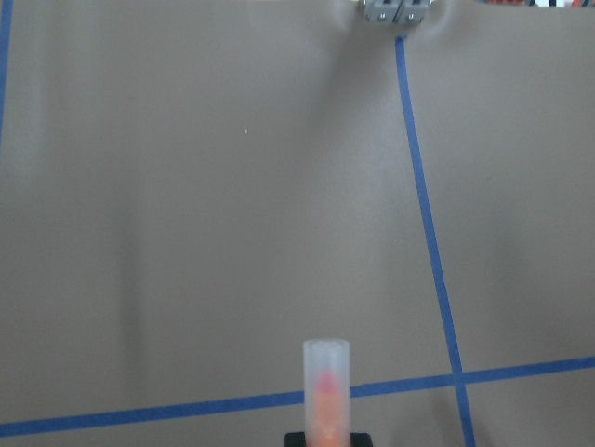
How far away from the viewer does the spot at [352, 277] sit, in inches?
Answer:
15.7in
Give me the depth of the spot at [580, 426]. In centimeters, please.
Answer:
38.8cm
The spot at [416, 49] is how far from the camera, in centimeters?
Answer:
47.4cm
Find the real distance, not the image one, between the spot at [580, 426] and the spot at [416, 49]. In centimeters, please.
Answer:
40.5cm
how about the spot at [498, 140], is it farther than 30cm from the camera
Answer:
yes
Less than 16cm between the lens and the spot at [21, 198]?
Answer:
no
